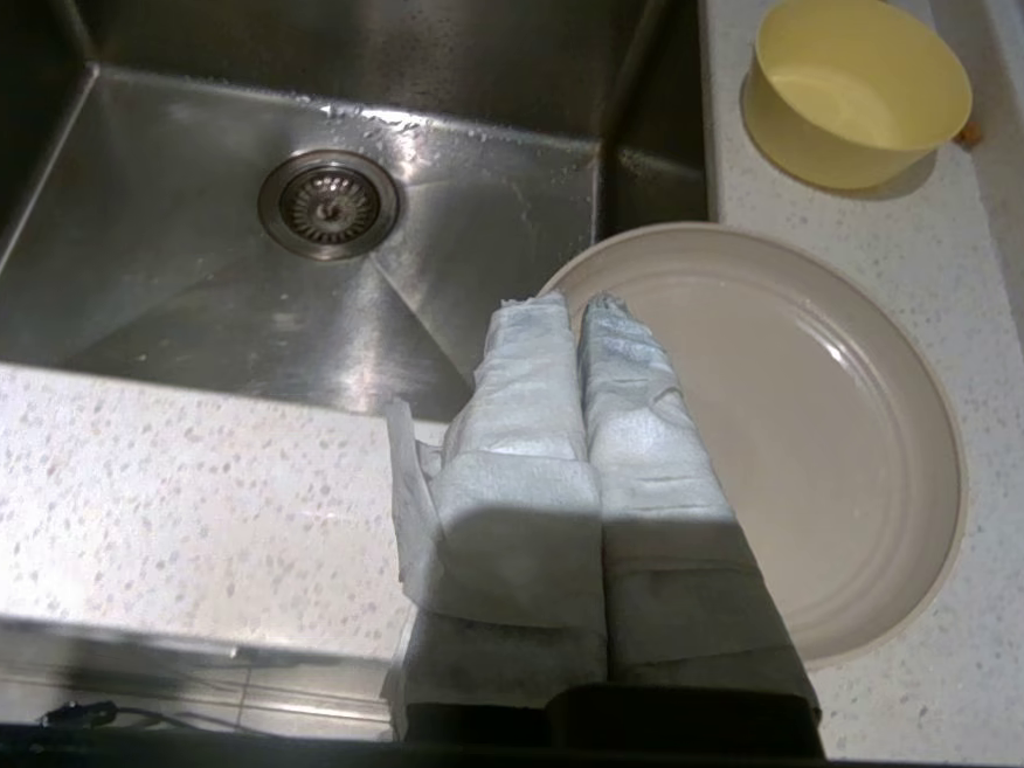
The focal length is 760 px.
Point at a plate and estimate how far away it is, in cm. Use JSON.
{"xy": [808, 380], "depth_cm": 35.4}
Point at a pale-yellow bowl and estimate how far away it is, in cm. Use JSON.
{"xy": [855, 88], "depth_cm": 44.6}
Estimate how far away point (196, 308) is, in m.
0.590
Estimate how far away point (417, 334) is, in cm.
59.9
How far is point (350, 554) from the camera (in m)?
0.297
